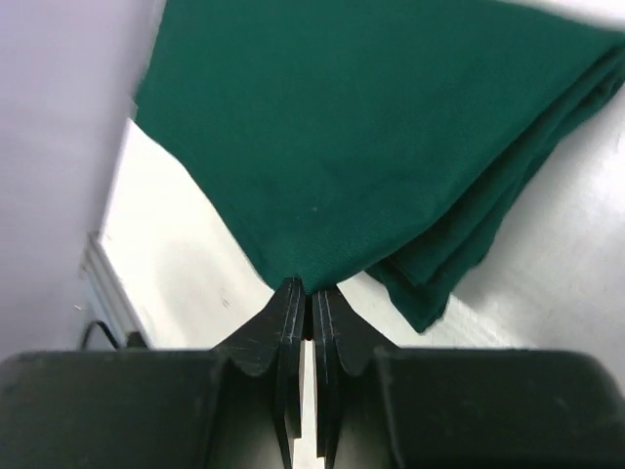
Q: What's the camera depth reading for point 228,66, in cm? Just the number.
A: 26.7
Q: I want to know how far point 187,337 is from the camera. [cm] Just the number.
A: 38.8
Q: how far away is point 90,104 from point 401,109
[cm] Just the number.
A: 45.0
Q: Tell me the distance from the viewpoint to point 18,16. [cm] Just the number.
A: 39.5
